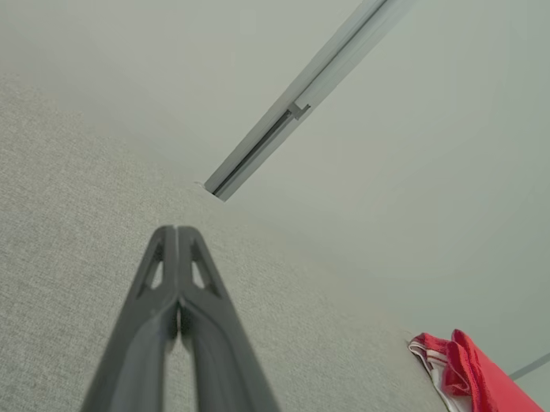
### what depth is the spot at pixel (92,36) at
Give it in inches.
~25.3 in

### How far into the scene is the spot at pixel (370,18), counting from the camera, in inches?
~28.3 in

### how far away is the spot at pixel (397,352) from the spot at pixel (324,240)
Give it in inches.
~16.4 in

### Say which is nearer to the lens: the spot at pixel (397,352) or the spot at pixel (324,240).
The spot at pixel (397,352)

### The spot at pixel (113,99) from the spot at pixel (92,36), distance, in inches?
~4.7 in

### The spot at pixel (62,141) and the spot at pixel (472,218): distance, in inches?
~34.8 in

### what is distance of the spot at pixel (62,141) to the camera
Give it in inches.
~12.7 in

